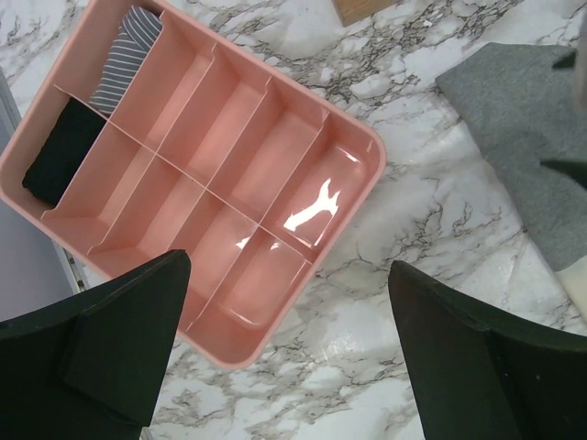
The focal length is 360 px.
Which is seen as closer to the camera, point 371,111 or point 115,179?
point 371,111

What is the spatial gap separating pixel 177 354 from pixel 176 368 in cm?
1.7

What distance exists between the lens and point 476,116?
1.160 feet

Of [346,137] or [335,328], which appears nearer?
[346,137]

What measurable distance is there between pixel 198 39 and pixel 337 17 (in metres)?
0.15

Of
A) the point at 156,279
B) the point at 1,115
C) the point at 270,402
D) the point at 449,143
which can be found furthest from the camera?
the point at 1,115

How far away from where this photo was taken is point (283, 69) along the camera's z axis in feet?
1.26

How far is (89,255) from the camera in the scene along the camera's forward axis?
0.33 metres

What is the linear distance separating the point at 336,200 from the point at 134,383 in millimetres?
289

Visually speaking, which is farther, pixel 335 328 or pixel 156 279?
pixel 335 328

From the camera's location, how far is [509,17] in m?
0.35

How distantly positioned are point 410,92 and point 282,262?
8.60 inches

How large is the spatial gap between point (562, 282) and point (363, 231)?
0.20 metres

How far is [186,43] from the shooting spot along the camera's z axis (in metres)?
0.36

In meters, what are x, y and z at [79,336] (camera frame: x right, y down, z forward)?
(-0.049, 0.025, 0.080)

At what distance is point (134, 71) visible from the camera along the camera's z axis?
1.127 ft

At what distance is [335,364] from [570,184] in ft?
0.95

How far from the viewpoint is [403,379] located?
1.196 feet

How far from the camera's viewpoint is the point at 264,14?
38.6 cm

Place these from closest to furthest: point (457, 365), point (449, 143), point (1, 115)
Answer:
1. point (457, 365)
2. point (449, 143)
3. point (1, 115)

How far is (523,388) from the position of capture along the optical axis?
0.07 metres

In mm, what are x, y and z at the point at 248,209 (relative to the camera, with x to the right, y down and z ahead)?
(-49, -15, 370)

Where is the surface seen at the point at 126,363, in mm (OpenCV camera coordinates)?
(-48, 39, 101)
